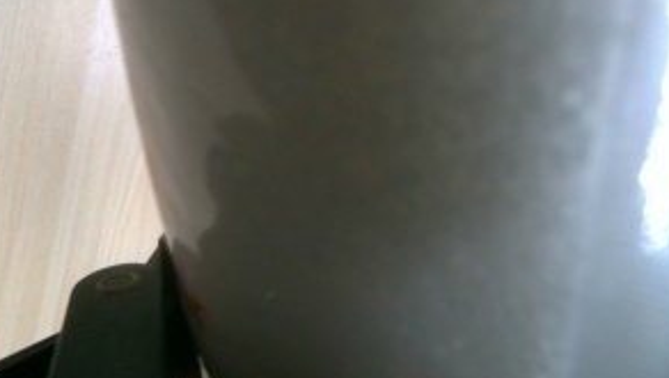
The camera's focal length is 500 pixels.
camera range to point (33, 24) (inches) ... 7
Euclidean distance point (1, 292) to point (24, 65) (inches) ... 4
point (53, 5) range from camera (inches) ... 8
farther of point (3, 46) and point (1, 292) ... point (1, 292)
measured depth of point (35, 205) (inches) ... 9
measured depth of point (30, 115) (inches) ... 8
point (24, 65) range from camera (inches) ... 8
